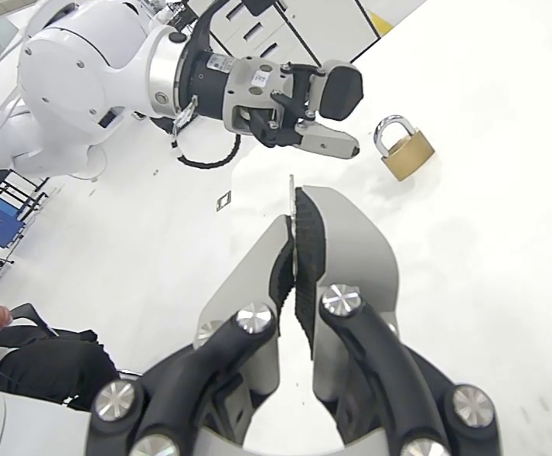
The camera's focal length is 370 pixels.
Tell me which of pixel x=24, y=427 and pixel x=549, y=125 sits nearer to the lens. pixel x=549, y=125
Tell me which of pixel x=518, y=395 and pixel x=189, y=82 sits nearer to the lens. pixel x=518, y=395
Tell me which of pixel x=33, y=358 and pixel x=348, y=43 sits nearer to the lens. pixel x=33, y=358
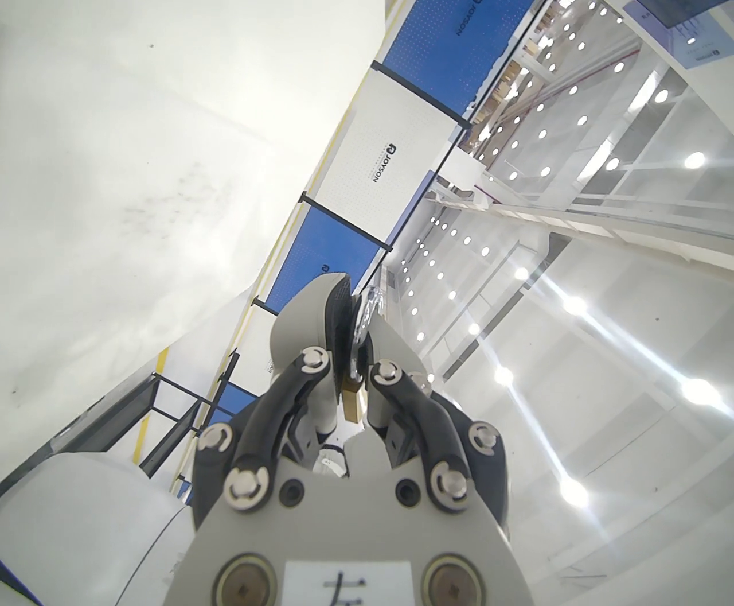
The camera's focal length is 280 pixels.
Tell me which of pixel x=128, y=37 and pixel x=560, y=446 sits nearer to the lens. pixel x=128, y=37
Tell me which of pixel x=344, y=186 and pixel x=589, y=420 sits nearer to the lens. pixel x=344, y=186
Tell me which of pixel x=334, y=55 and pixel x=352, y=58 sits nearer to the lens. pixel x=334, y=55
